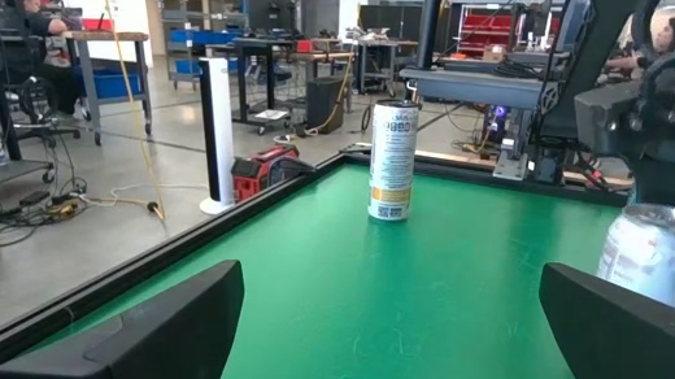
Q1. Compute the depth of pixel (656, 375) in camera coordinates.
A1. About 6.8 cm.

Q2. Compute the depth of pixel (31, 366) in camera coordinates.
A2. About 5.7 cm.

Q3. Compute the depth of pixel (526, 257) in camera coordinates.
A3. About 48.0 cm.

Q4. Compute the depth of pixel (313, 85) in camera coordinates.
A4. About 360.6 cm.

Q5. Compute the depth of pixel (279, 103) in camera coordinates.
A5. About 452.2 cm.

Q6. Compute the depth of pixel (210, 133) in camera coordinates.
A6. About 238.0 cm.

